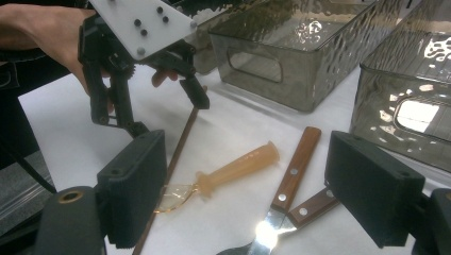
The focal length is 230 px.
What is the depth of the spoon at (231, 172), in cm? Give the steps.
Physical span ≈ 11.9 cm
Edges: (161, 202), (277, 153)
Span in the image = √((277 - 161)² + (202 - 153)²) = 126 px
Distance = focal length × physical span / span in the image = 230 × 11.9 / 126 = 21.7 cm
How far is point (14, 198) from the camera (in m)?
1.077
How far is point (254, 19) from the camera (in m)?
0.354
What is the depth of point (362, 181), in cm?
8.1
